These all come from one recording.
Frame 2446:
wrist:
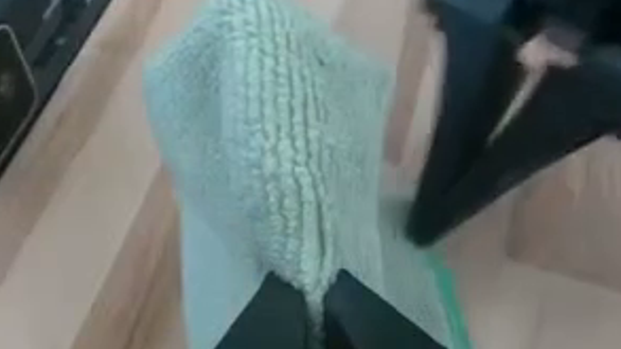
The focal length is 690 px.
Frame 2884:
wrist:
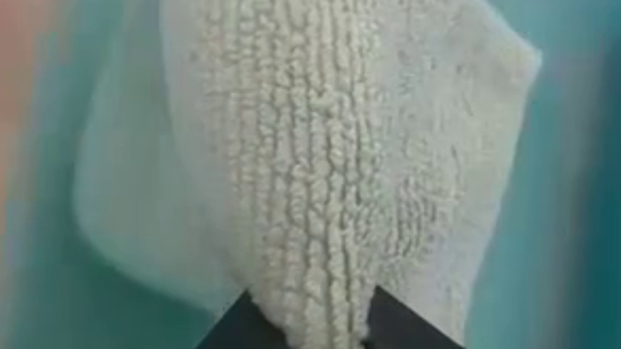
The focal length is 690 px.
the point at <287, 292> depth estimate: 8.3 centimetres
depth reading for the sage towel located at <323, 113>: 9.2 centimetres
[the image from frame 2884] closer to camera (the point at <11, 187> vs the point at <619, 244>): the point at <11, 187>
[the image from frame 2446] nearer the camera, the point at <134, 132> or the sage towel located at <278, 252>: the sage towel located at <278, 252>
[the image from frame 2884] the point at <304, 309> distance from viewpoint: 8.3 centimetres
